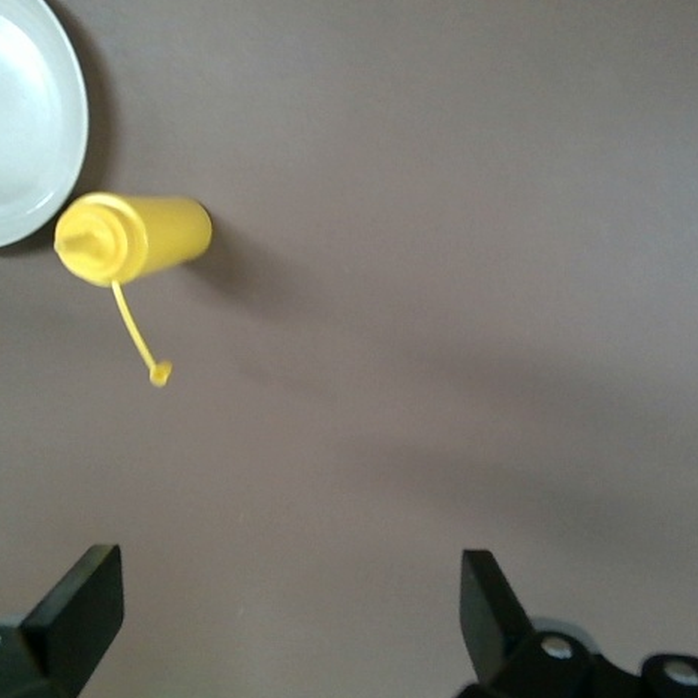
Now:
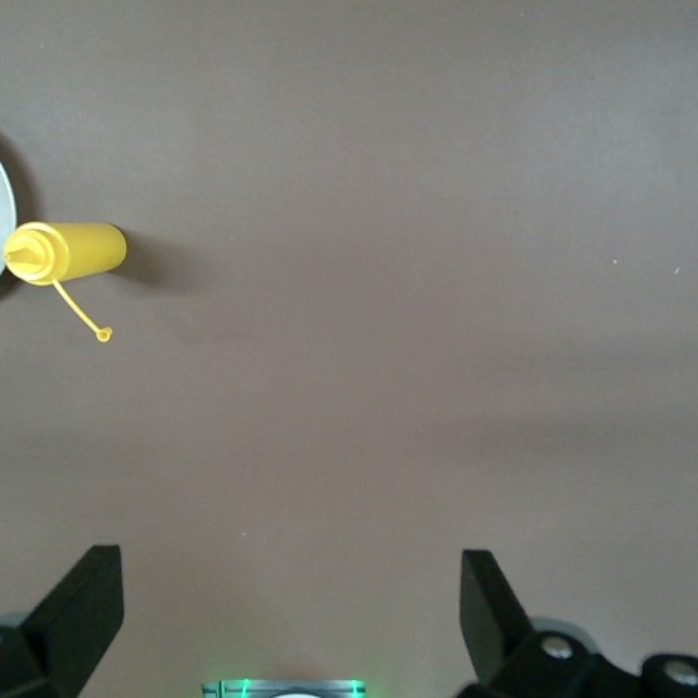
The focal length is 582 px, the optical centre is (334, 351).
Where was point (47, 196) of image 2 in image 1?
[129, 143]
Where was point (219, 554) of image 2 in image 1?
[205, 626]
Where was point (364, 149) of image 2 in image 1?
[554, 210]
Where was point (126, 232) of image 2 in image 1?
[216, 220]
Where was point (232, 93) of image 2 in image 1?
[412, 86]
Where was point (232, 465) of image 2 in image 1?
[255, 533]
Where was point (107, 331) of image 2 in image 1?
[164, 370]
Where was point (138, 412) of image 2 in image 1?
[161, 439]
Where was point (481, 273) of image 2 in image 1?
[639, 406]
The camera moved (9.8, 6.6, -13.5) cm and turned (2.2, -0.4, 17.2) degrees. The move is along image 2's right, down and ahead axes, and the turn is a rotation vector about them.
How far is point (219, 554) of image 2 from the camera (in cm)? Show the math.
In image 1: (205, 626)
Lens distortion: small
With the camera's turn undone = (205, 626) rotated by (-2.2, 0.4, -17.2) degrees = (299, 679)
Parallax in y = 679 - 554 = 125 px
Pixels from centre = 679 - 351 = 328 px
Depth = (focal length * move down - pixels from centre * move ahead) / parallax = (582 * 6.6 - 328 * (-13.5)) / 125 = (3841.2 - (-4428)) / 125 = 8269.2 / 125 = 66.2 cm
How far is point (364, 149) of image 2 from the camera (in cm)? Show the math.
In image 1: (554, 210)
Lens distortion: small
With the camera's turn undone = (554, 210) rotated by (-2.2, 0.4, -17.2) degrees = (508, 174)
Parallax in x = 508 - 364 = 144 px
Pixels from centre = 508 - 334 = 174 px
Depth = (focal length * move right - pixels from centre * move ahead) / parallax = (582 * 9.8 - 174 * (-13.5)) / 144 = (5703.6 - (-2349)) / 144 = 8052.6 / 144 = 55.9 cm
